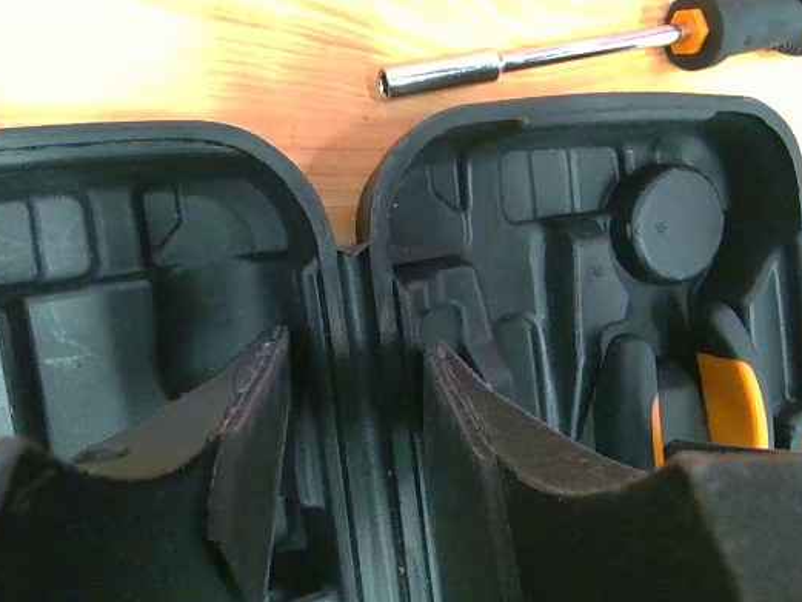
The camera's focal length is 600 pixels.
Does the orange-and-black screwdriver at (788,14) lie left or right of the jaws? right
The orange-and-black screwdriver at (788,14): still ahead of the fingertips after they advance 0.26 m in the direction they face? nope
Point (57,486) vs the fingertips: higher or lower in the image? lower
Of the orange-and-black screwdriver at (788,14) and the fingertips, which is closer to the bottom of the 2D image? the fingertips
